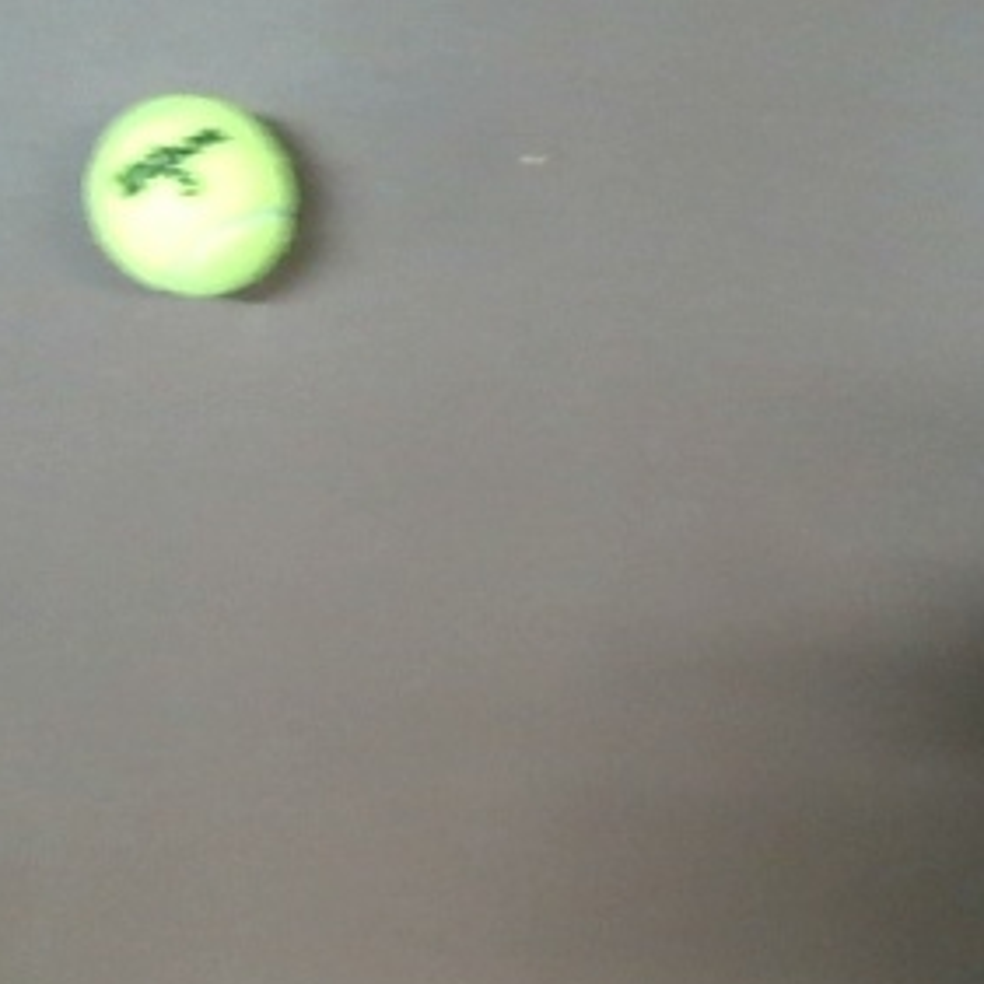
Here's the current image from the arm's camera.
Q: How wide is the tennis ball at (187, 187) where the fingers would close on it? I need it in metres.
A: roughly 0.072 metres
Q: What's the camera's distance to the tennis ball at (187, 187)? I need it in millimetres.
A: roughly 457 millimetres
